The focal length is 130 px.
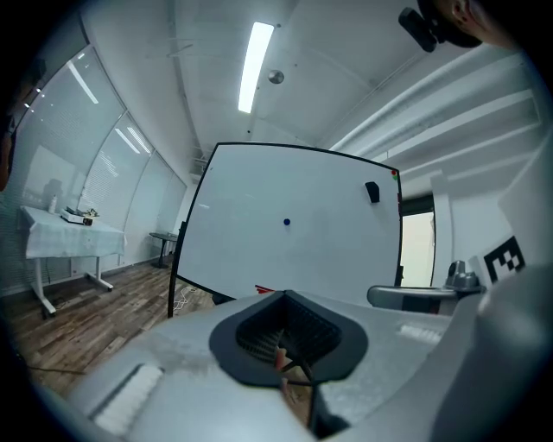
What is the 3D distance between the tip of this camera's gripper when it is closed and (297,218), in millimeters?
541

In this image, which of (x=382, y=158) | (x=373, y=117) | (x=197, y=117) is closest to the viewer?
(x=373, y=117)

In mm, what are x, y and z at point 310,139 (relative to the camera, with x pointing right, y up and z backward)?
(579, 1537, -2122)

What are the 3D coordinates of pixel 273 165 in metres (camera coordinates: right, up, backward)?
(-0.032, 0.331, -0.711)

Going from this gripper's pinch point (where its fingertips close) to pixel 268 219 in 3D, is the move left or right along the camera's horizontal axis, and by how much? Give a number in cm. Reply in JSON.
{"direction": "left", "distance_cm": 6.2}

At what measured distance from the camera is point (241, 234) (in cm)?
65.4

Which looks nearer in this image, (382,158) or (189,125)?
(382,158)

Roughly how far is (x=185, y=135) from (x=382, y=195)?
13.358ft

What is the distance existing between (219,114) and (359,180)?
9.619 feet

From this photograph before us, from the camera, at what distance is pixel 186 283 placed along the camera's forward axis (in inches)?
92.19

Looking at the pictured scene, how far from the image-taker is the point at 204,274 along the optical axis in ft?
2.08

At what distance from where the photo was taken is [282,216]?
2.132 ft

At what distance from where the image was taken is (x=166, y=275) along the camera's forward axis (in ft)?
7.82

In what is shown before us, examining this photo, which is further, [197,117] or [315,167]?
[197,117]

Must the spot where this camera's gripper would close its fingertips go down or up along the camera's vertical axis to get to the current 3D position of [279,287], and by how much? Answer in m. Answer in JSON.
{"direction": "down", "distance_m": 0.258}

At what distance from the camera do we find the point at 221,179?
731 millimetres

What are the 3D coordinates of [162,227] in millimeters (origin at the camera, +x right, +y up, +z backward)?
(-3704, -146, -3358)

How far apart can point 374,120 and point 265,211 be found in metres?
0.92

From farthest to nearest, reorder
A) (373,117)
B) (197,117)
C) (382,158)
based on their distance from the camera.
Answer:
(197,117), (382,158), (373,117)

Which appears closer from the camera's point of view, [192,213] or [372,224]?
[372,224]

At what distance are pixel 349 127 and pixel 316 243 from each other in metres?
1.84

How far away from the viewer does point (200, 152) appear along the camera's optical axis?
3.59 meters

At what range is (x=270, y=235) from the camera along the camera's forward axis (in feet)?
2.09

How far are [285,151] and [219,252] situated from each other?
69.0 cm

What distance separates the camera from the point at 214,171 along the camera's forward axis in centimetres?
75.1

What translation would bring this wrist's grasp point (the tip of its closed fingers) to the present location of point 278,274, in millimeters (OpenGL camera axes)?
(-10, -196, -488)

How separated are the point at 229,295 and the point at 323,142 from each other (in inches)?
101.56
